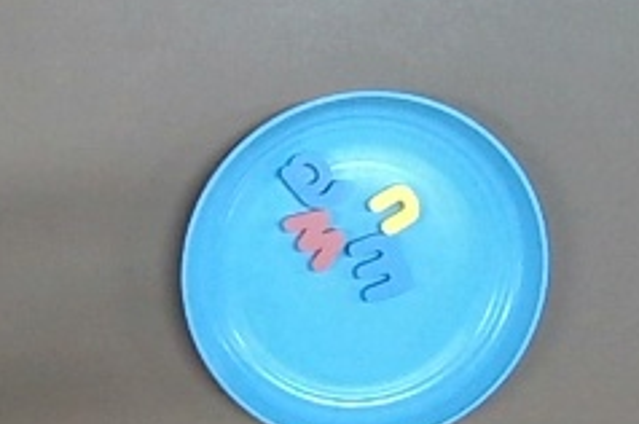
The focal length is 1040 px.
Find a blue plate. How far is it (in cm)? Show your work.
Position in the image: (366, 242)
Opposite edges: (183, 269), (546, 269)
Span in pixels = 546 - 183 = 363 px
True span ≈ 19.6 cm
Distance from the camera = focal length * true span / span in pixels = 1040 * 19.6 / 363 = 56.2 cm
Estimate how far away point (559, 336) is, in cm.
59.2
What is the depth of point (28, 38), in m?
0.55
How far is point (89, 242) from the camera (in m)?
0.58
